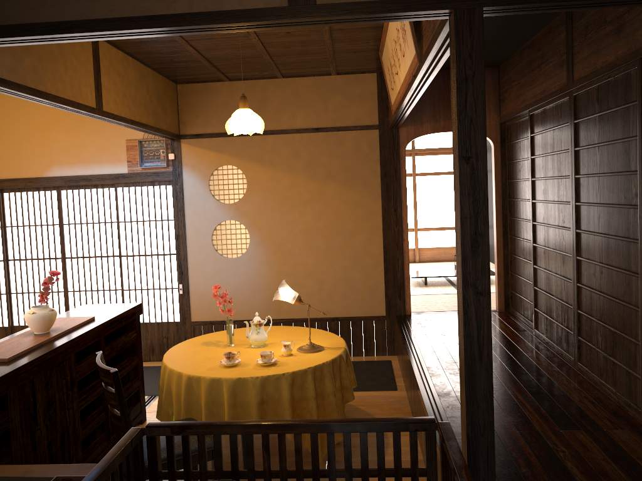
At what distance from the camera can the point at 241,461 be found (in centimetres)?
378

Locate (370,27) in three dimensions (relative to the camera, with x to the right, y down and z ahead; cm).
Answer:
(38, -151, 425)

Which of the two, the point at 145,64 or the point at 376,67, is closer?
the point at 145,64

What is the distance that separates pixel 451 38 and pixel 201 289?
465 cm

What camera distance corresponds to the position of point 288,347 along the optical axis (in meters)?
3.80

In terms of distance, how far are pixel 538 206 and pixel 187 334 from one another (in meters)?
3.87

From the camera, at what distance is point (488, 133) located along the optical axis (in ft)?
19.1

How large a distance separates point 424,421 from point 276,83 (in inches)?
179

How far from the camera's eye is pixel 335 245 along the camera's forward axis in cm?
599

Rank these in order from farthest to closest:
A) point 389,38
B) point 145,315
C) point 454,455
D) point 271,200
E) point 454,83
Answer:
point 145,315, point 271,200, point 389,38, point 454,83, point 454,455

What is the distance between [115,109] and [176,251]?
209 centimetres

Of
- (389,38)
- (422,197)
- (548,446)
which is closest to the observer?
(548,446)

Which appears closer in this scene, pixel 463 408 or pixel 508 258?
pixel 463 408

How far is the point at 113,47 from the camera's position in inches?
174

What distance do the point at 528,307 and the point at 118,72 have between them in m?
4.24

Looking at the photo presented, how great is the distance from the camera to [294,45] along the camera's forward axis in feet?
15.3

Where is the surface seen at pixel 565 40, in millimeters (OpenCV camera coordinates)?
(1750, -1320, 3983)

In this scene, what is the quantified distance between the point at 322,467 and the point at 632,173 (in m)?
2.61

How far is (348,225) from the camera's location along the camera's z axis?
5.97m

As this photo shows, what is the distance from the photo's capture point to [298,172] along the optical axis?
5.97m

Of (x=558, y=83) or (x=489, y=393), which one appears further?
(x=558, y=83)

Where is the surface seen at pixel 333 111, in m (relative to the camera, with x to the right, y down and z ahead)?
(0.14, -1.20, 5.91)

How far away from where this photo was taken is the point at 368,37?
4.54 m
